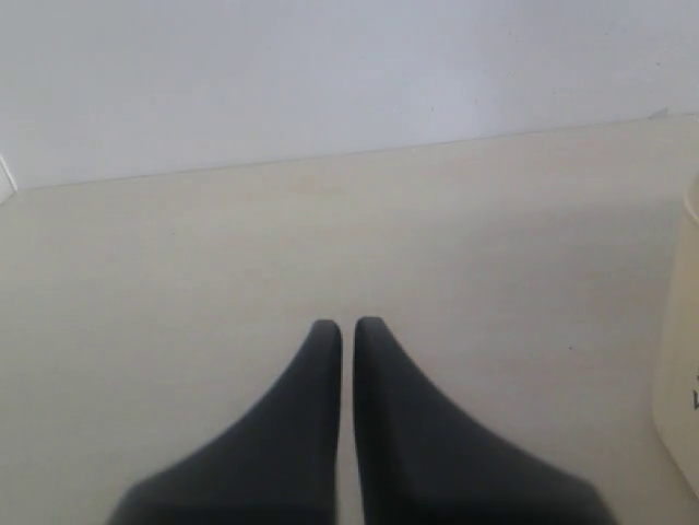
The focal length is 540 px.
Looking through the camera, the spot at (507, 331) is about 382 millimetres away.
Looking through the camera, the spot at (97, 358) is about 414 millimetres away.
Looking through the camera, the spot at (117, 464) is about 332 millimetres away.
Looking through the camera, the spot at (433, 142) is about 683 millimetres away.
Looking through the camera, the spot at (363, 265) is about 471 millimetres away.
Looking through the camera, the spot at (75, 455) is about 341 millimetres away.
